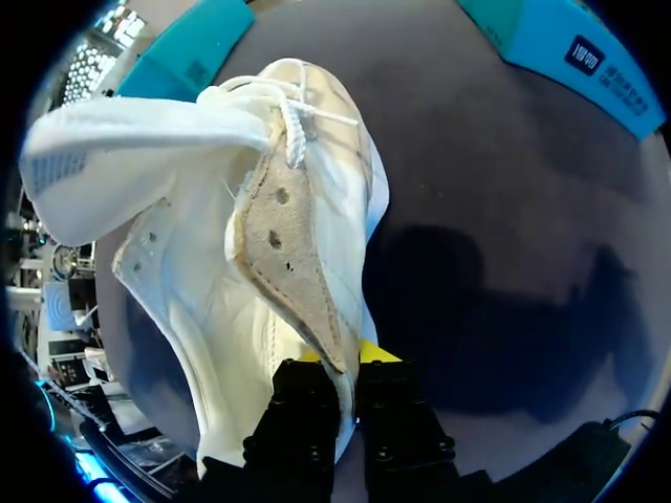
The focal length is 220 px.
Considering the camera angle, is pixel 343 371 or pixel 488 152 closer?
pixel 343 371

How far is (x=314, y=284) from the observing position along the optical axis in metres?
0.071

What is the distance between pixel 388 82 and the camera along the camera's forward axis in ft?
0.506

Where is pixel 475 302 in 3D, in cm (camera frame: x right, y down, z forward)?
(8.7, 3.1, 13.4)

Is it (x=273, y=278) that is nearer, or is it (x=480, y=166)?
(x=273, y=278)

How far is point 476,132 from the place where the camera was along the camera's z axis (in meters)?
0.137

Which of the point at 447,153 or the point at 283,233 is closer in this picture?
the point at 283,233

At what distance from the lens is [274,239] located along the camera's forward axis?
0.207ft

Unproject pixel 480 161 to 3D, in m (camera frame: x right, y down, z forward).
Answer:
(0.100, -0.073, 0.136)

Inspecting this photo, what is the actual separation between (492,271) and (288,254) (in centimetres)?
13.6

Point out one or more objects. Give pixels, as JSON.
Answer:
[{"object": "white shoe", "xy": [316, 240]}]

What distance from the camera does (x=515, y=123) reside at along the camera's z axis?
0.128 m

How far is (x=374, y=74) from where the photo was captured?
0.157 meters

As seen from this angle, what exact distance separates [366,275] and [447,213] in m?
0.071

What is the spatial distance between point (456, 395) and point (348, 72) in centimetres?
30.4

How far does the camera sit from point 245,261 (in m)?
0.054

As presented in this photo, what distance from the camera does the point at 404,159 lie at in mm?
149
